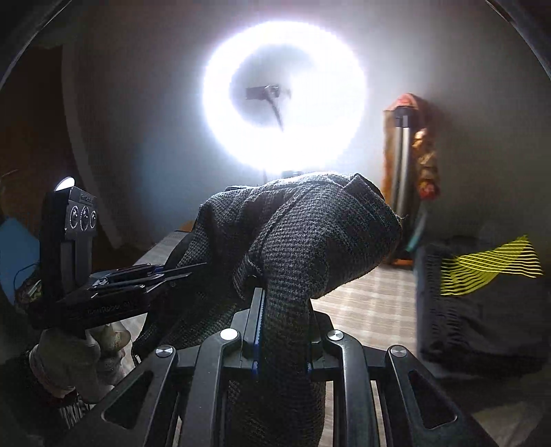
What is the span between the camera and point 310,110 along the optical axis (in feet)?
1.26

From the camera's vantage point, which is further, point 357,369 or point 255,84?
point 255,84

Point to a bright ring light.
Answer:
(284, 93)

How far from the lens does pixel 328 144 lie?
1.363ft

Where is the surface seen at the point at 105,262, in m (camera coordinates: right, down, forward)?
(-1.381, 0.198, 1.319)

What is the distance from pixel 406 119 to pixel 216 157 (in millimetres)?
508

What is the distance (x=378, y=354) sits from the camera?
65mm

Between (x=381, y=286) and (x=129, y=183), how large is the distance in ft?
3.91

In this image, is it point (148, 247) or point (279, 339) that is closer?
point (279, 339)

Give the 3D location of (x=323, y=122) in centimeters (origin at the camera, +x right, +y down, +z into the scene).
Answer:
(9.8, -23.9, 39.0)

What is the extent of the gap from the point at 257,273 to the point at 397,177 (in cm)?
37.7

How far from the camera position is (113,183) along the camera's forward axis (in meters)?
1.03

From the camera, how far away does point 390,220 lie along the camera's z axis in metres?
0.10

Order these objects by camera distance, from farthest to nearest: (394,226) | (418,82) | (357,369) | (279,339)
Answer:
1. (418,82)
2. (394,226)
3. (279,339)
4. (357,369)

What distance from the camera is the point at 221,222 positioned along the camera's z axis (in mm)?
143

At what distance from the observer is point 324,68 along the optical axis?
316 millimetres

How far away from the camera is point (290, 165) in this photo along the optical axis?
433 millimetres

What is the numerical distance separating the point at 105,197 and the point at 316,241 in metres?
1.73
